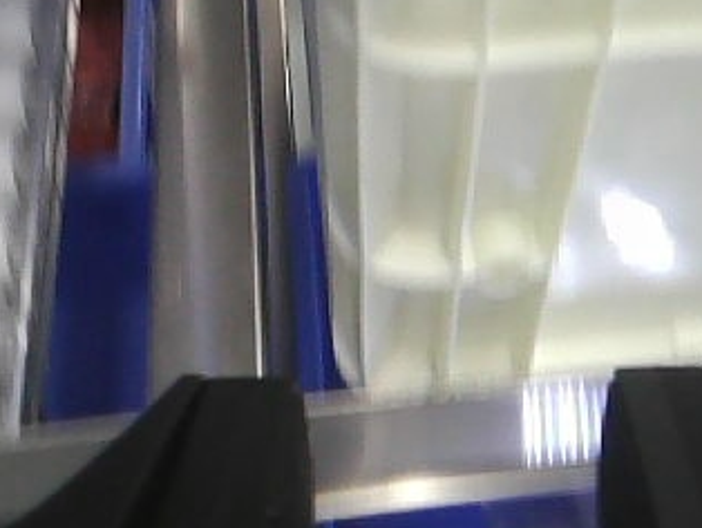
For this photo, is point (314, 397) or point (631, 21) closer to the camera? Answer: point (631, 21)
Does point (691, 180) or point (197, 117) sit farther from the camera? Answer: point (197, 117)
Compute the depth of point (669, 32) in camera coordinates. Answer: approx. 8.9 in
Assess if point (674, 312) is at a larger distance from the camera than point (582, 97). Answer: yes
